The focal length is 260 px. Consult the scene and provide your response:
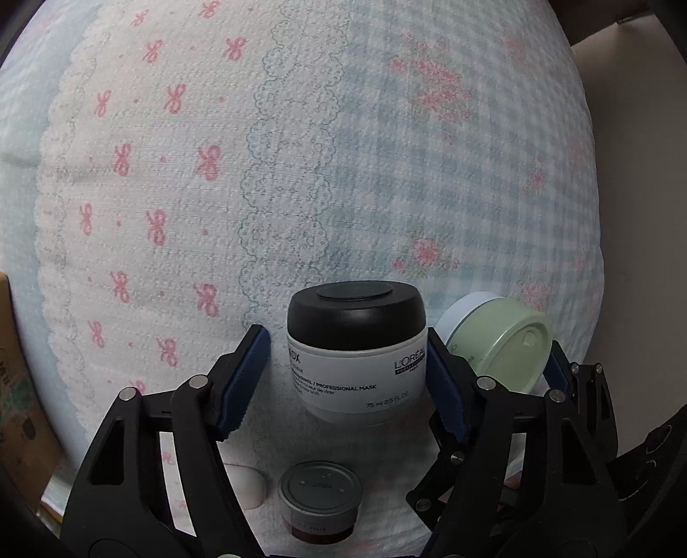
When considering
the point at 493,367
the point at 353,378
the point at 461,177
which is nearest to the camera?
the point at 353,378

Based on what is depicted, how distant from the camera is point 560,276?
16.1cm

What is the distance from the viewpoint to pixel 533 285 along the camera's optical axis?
5.91 inches

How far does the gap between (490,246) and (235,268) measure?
0.135 meters

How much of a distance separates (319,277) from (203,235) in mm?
55

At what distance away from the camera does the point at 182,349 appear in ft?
0.345

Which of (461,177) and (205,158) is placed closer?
(205,158)

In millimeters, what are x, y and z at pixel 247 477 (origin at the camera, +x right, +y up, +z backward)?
(-61, -137, -119)

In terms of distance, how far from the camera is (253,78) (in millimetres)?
95

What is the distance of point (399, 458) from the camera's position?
14.9cm

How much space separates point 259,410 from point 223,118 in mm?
144

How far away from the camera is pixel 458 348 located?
0.115m

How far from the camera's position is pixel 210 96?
0.300 ft

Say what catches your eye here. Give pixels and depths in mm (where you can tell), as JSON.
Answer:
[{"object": "small grey-lidded jar", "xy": [320, 498]}, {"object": "black lid", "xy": [356, 319], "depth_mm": 79}, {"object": "quilted bedspread", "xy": [258, 172], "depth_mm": 104}, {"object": "cardboard box", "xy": [17, 386]}]

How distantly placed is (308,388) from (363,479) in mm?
133

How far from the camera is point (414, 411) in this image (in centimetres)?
14.3

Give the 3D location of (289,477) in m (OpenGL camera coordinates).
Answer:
(-0.034, -0.135, -0.124)
